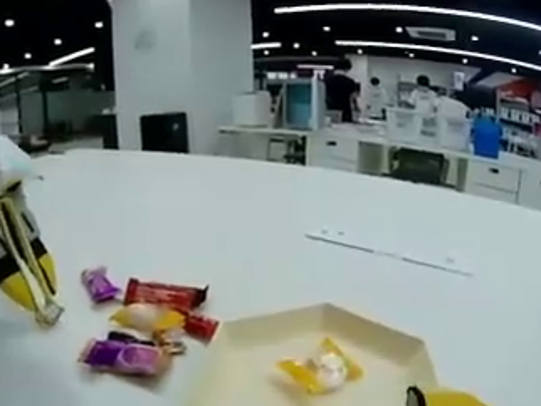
Camera distance of the point at (472, 272)? -> 0.5 m
Camera distance of the point at (301, 67)? -> 6.0 m
Camera distance of the point at (131, 67)? -> 3.1 m
Camera distance of the point at (192, 64)? -> 2.8 m
Camera distance of the point at (303, 368)? -> 0.3 m
Camera distance of the point at (236, 168)? -> 1.2 m
I want to know how far the point at (472, 272) is from the point at (192, 64). -> 2.8 m
Where along the depth axis is the point at (451, 2), counting from the camera? -> 4.1 m
